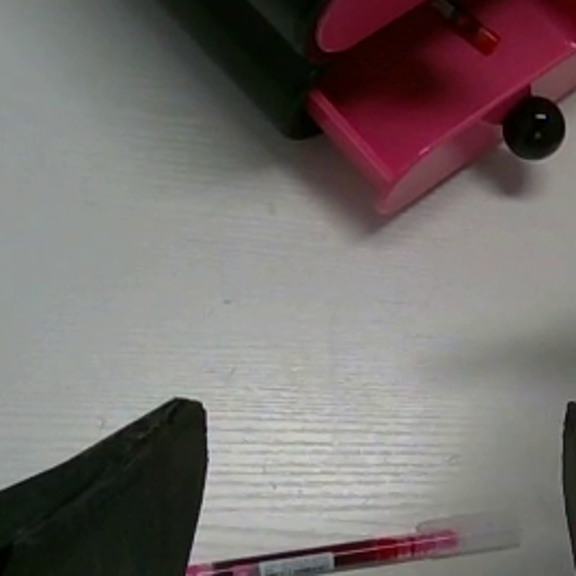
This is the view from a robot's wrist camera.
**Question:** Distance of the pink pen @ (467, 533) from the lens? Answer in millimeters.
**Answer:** 364 millimetres

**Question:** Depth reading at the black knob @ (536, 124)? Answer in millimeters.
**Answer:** 401 millimetres

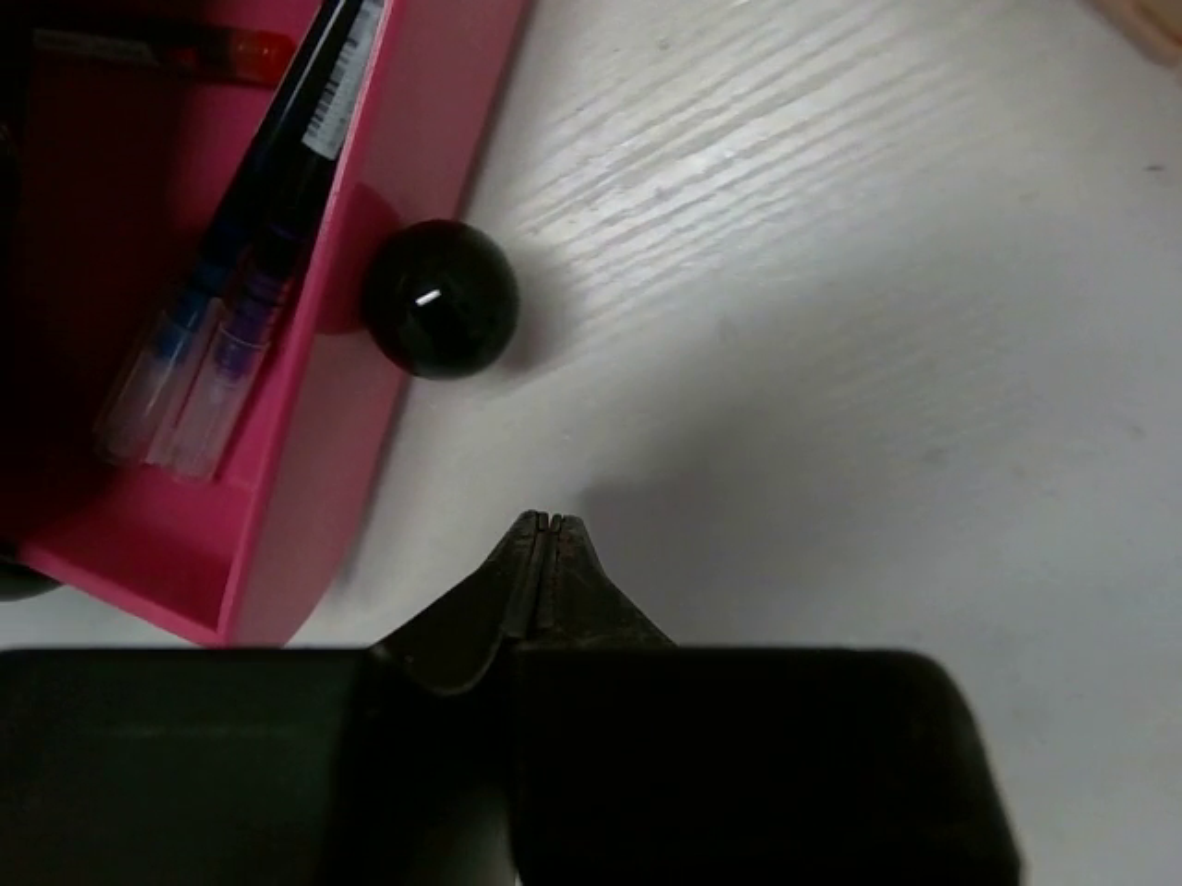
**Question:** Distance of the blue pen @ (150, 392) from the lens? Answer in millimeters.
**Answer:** 167 millimetres

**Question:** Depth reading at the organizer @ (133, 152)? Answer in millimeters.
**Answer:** 164 millimetres

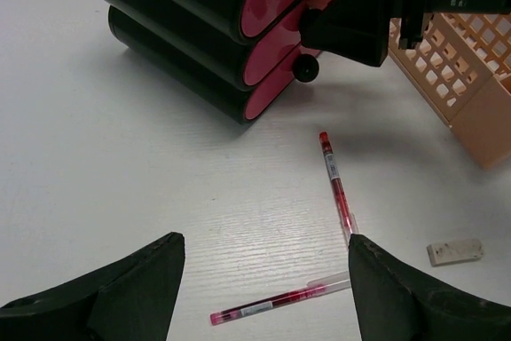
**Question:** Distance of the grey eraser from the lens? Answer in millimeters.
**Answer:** 354 millimetres

